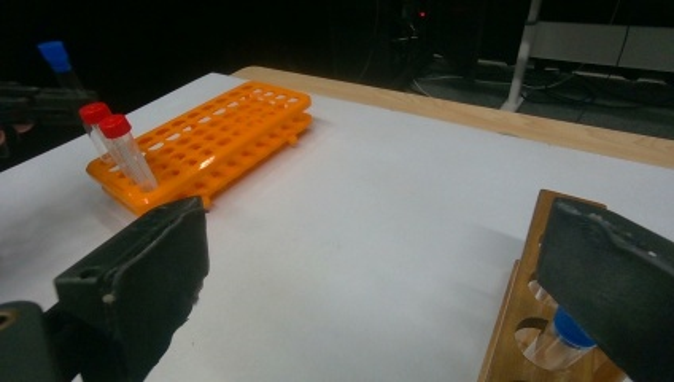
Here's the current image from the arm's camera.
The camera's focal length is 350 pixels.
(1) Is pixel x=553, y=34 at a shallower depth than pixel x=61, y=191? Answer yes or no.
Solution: No
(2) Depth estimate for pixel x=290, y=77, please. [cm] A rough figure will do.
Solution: 67
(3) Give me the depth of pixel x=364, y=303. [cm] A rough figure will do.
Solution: 26
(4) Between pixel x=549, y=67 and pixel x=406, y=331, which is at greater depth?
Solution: pixel x=549, y=67
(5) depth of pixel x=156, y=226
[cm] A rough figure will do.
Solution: 7
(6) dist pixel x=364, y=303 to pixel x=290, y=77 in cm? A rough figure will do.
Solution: 52
